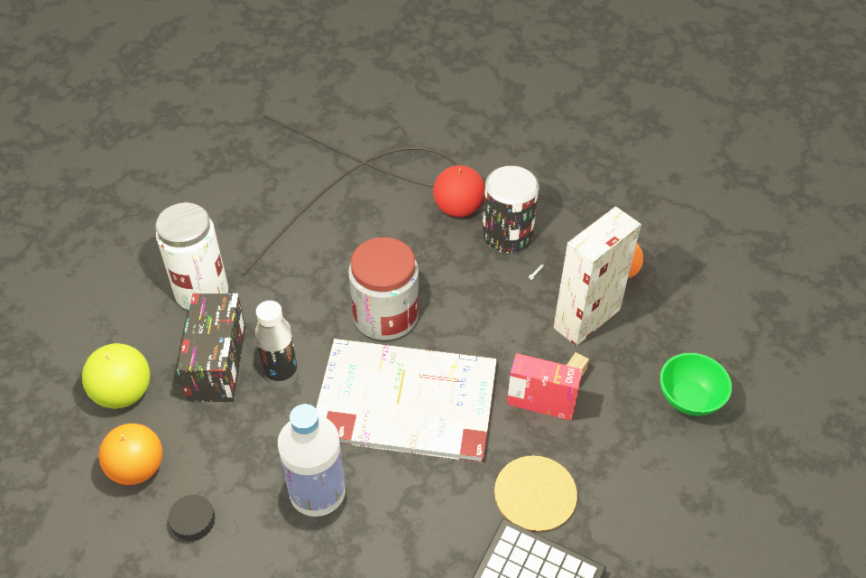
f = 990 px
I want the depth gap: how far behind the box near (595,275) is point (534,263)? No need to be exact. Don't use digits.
Twenty centimetres

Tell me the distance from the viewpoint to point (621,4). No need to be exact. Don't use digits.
One hundred eighty-one centimetres

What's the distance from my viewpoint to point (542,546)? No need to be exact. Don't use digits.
One hundred thirteen centimetres

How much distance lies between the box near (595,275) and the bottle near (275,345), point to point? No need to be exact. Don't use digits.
Forty centimetres

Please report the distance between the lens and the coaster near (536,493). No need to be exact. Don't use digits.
One hundred nineteen centimetres

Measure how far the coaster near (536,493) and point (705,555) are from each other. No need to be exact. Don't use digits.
Twenty-one centimetres

